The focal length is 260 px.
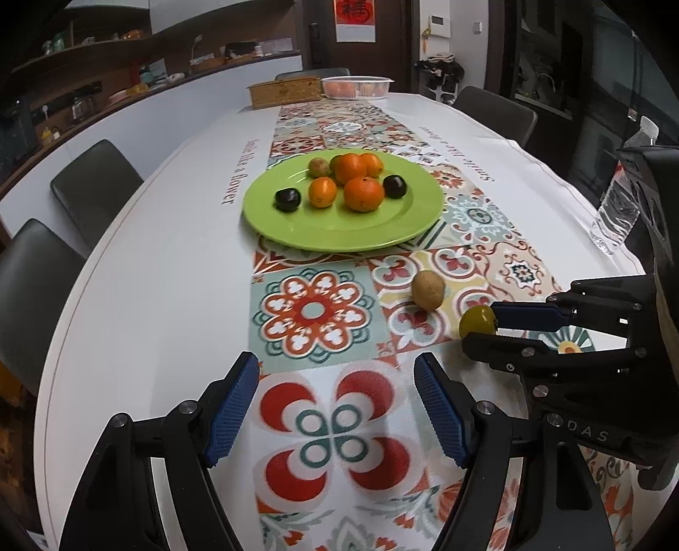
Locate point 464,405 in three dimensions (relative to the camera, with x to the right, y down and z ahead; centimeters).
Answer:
(4.4, 4.0, 7.5)

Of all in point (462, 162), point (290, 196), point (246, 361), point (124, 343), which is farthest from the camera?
point (462, 162)

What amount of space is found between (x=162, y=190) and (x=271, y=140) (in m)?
0.237

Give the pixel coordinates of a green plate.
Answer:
(340, 229)

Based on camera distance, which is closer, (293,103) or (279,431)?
(279,431)

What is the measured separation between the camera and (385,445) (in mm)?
129

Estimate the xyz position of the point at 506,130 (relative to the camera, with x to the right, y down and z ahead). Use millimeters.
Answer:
(466, -432, 502)

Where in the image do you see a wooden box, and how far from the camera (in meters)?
[284, 91], 0.712 meters

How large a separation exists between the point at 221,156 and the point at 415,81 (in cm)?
212.9

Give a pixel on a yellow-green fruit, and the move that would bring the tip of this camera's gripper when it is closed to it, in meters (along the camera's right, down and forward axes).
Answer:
(478, 321), offset (0.086, -0.014, 0.011)

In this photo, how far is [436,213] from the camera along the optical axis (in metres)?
0.230

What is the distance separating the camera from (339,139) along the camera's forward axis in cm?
43.1

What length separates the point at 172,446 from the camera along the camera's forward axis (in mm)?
54

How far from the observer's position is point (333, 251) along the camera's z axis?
8.02 inches

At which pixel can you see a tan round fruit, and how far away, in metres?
(429,290), 0.171 metres

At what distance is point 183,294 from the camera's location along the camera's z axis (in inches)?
8.28

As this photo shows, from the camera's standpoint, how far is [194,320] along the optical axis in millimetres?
192

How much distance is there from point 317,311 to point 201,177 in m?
0.352

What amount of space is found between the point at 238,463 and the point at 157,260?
232 mm

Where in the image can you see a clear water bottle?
[618,204]

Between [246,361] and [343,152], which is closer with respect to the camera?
[246,361]

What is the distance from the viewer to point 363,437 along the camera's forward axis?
134 mm
